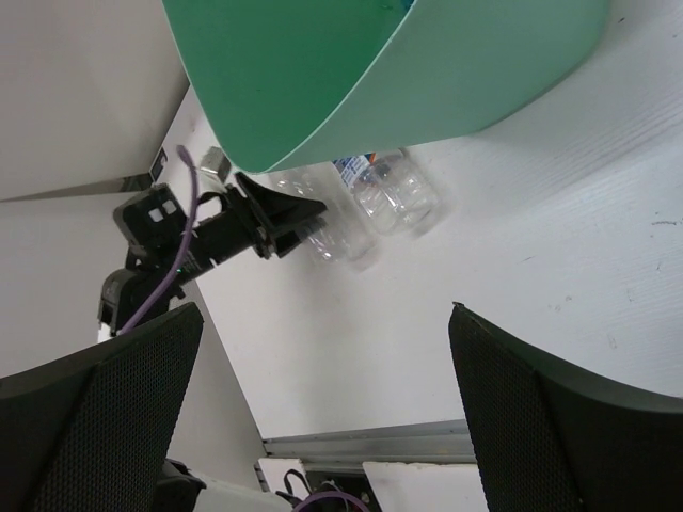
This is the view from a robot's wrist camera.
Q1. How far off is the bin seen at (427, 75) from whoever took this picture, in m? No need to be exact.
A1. About 0.22 metres from the camera.

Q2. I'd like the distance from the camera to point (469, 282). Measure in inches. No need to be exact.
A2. Its depth is about 19 inches.

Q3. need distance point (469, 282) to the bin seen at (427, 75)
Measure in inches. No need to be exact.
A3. Approximately 12 inches.

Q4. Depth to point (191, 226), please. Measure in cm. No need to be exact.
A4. 49 centimetres.

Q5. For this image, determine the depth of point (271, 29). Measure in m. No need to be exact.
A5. Approximately 0.33 metres.

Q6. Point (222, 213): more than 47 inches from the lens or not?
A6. no

